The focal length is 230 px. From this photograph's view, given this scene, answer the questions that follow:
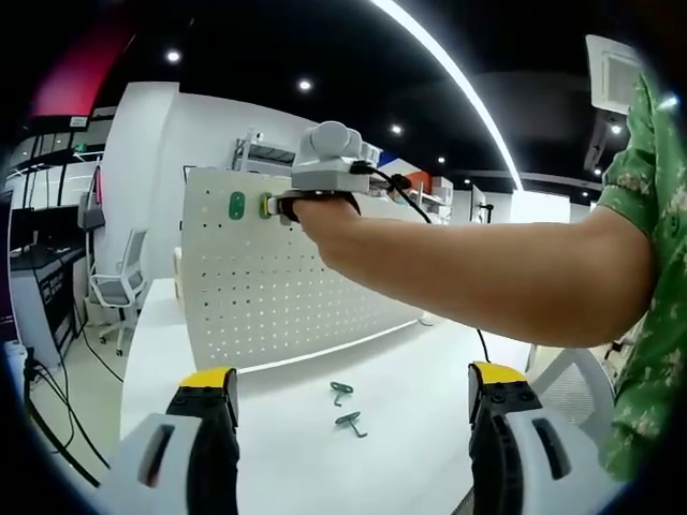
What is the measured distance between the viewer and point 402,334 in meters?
0.649

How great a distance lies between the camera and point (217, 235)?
311 mm

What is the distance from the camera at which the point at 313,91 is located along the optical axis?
242.9 cm

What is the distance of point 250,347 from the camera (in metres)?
0.382

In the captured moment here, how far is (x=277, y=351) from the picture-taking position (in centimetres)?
42.3

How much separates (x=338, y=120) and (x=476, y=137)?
237.7cm

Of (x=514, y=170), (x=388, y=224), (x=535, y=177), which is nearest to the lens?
(x=388, y=224)

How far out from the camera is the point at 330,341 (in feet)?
1.681

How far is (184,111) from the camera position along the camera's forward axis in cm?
165.4

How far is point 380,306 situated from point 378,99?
3.147 m

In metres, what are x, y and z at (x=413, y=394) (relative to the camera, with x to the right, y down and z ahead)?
(0.126, 0.257, 0.377)

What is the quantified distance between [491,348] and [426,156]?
4.647 m

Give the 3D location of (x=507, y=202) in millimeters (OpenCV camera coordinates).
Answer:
(4001, -1531, 4595)

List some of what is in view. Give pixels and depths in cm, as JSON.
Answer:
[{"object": "white table", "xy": [429, 376], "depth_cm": 44.0}, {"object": "upright pegboard", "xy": [279, 290], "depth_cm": 40.4}]

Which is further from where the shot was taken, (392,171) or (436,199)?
(436,199)

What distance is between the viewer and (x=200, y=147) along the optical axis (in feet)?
6.367

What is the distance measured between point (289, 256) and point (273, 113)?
295.6cm

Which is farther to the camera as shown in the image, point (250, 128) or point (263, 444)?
point (250, 128)
